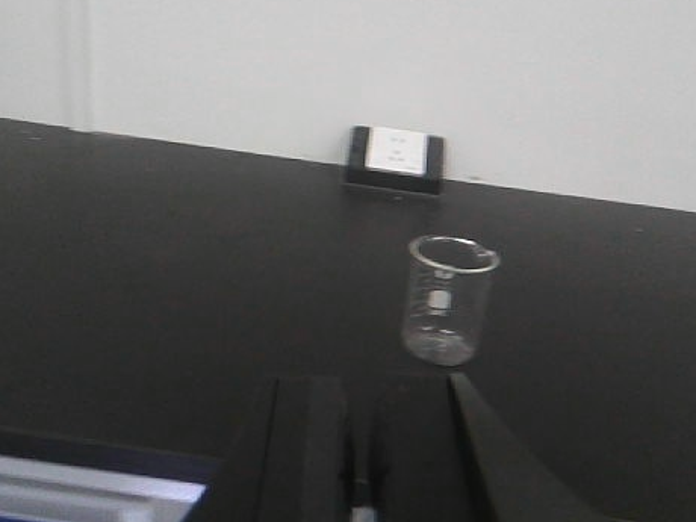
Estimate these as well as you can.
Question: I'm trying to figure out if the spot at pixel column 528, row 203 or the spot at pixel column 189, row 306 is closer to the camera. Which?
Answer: The spot at pixel column 189, row 306

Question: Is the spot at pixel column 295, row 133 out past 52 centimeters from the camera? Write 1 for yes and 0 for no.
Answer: 1

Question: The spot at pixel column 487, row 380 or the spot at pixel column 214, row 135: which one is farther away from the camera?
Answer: The spot at pixel column 214, row 135

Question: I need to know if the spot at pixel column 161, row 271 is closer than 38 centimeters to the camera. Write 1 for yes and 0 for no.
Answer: 0

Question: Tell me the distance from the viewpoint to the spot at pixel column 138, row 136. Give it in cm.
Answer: Approx. 120.0 centimeters

